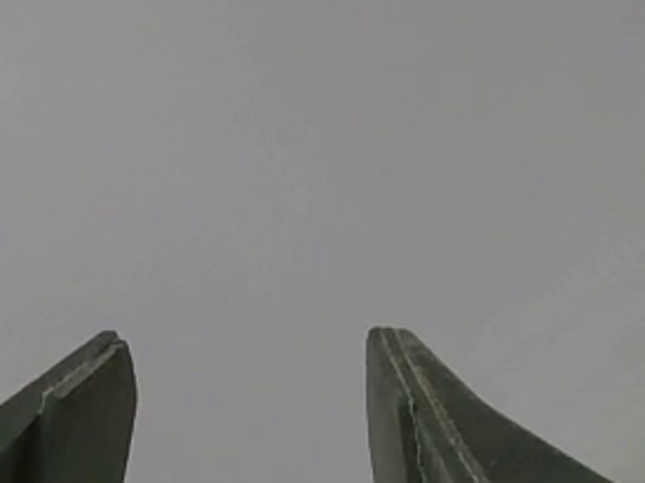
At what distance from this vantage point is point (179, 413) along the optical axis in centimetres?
67.1

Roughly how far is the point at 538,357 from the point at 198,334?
239 mm

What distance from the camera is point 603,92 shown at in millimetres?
590

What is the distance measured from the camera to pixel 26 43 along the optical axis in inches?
23.31

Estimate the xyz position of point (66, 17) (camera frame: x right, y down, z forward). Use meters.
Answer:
(-0.165, -0.145, 0.587)

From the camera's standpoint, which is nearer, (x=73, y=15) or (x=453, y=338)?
(x=73, y=15)

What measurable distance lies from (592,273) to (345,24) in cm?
23.5

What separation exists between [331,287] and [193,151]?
13.3cm

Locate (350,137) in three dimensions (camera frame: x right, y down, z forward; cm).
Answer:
(1.8, -6.9, 60.6)

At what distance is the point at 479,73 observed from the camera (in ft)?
1.936

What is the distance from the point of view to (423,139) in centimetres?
60.4

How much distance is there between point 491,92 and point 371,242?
0.415ft

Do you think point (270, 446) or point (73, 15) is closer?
point (73, 15)

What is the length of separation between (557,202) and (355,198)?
0.133 meters

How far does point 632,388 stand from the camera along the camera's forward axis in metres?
0.652

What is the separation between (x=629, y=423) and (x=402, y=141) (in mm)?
262

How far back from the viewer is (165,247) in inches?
24.90

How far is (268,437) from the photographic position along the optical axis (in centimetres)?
67.4

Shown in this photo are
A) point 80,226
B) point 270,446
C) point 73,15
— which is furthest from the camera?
point 270,446

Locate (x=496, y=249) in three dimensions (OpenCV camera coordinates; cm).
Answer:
(11.7, 0.5, 62.5)

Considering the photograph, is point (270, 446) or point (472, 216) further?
point (270, 446)

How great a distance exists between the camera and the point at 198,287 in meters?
0.640

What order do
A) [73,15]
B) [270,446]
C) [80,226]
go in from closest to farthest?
[73,15] → [80,226] → [270,446]
